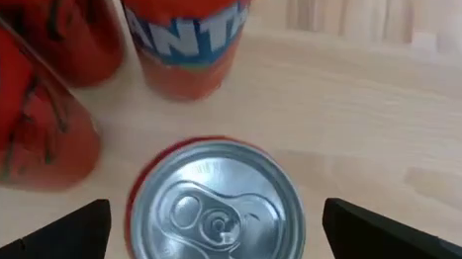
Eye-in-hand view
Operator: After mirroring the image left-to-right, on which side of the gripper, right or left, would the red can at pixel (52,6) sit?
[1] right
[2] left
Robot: 1
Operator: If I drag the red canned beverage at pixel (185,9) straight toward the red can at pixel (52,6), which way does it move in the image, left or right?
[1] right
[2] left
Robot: 2
